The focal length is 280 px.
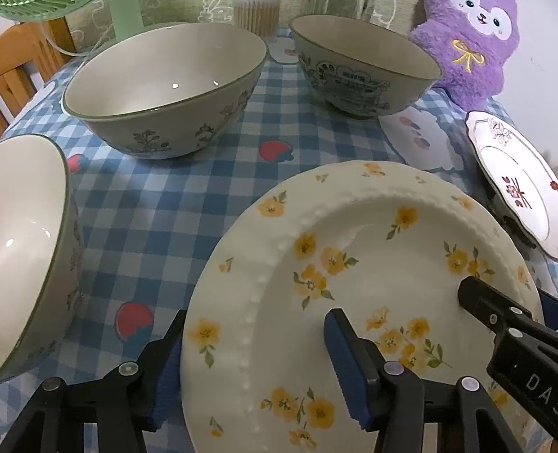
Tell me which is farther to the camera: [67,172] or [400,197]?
[400,197]

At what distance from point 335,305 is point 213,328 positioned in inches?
2.43

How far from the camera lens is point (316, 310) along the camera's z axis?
12.4 cm

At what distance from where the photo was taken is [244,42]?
15.3 cm

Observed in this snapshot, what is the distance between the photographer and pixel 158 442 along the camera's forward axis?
0.093 metres

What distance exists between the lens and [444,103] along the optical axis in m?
0.254

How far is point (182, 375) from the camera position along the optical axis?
84 mm

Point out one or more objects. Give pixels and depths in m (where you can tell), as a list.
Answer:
- wider bowl (166, 86): 0.175 m
- red-patterned plate (526, 185)
- purple plush toy (476, 28)
- printed bowl (364, 64): 0.143 m
- blue checked cloth (175, 217): 0.157 m
- yellow-flowered plate (368, 271): 0.138 m

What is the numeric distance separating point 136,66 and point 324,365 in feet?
0.739

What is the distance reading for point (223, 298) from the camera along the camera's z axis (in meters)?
0.102

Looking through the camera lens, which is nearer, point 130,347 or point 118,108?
point 130,347

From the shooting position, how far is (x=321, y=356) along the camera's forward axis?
11.5cm

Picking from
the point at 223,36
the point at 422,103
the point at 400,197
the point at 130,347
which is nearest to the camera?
the point at 130,347

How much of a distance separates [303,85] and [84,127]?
0.686 feet

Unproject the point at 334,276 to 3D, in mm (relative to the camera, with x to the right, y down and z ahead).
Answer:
(28, 24, 133)

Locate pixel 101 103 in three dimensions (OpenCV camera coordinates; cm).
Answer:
(-11.4, -8.3, 14.1)

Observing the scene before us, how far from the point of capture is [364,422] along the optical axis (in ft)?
0.195

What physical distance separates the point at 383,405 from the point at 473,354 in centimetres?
10.3
